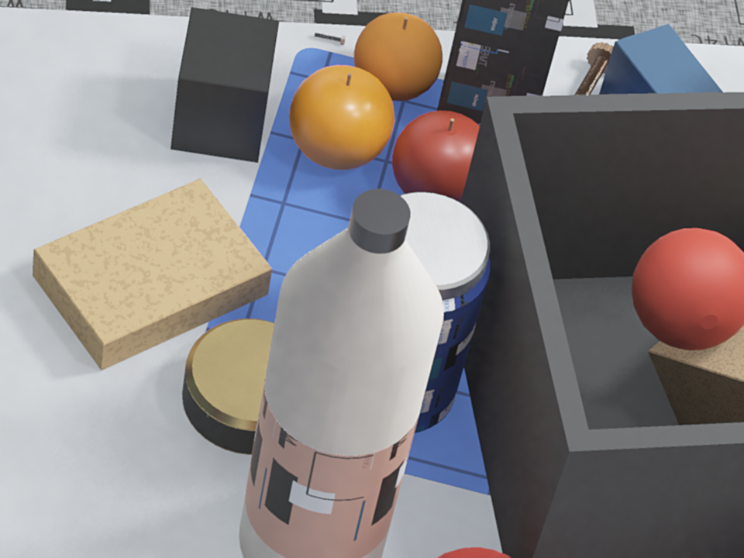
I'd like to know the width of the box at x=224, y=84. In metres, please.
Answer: 0.06 meters
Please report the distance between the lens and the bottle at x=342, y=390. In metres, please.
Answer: Its depth is about 1.32 meters.
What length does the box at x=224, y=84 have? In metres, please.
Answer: I'd guess 0.10 meters.
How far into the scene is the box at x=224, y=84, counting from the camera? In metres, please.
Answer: Depth: 1.63 meters.
